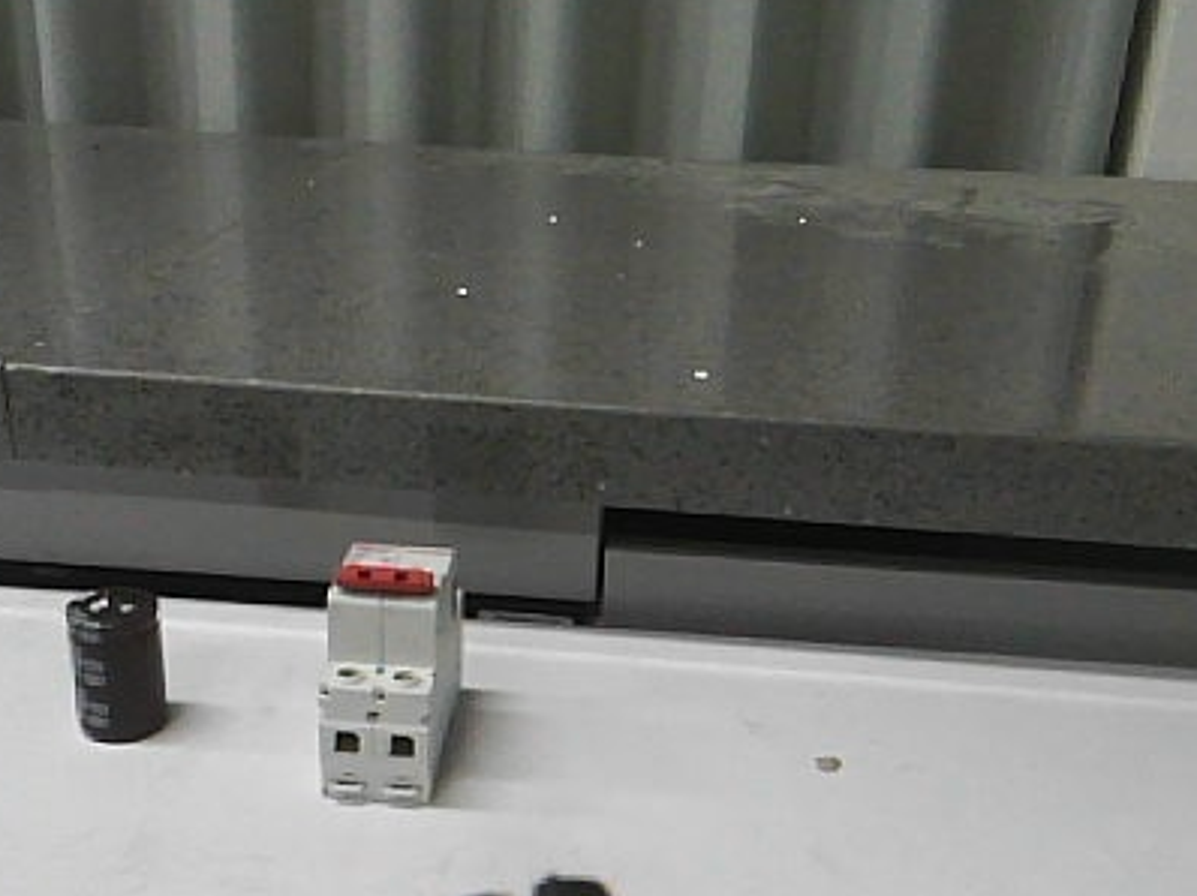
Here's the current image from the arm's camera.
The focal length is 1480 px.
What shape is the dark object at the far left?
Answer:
A cylinder.
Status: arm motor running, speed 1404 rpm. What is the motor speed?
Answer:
1404 rpm
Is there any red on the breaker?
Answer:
Yes, it has a red part near the top.
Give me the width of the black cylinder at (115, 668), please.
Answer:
about 29 mm
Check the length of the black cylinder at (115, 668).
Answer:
about 52 mm
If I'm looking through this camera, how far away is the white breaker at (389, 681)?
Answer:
about 465 mm
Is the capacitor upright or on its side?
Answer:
It is standing upright.
